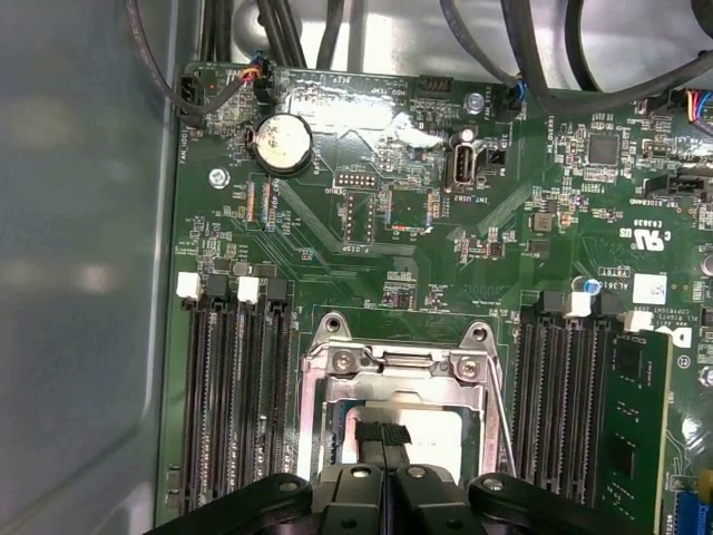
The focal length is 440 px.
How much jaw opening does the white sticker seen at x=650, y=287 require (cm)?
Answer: approximately 1.3 cm
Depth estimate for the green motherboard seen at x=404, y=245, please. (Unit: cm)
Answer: approximately 17.1 cm
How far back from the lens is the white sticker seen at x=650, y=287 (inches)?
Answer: approximately 6.8 in
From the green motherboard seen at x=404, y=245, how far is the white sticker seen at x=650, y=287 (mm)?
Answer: approximately 99 mm
